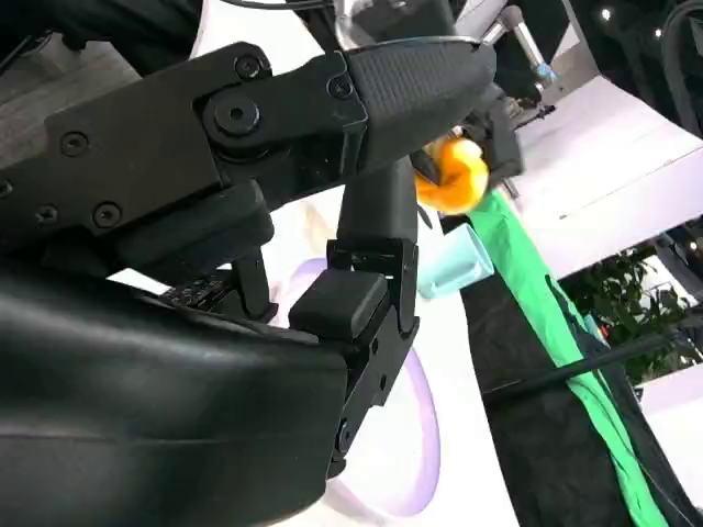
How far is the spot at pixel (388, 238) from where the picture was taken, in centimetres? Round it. 11
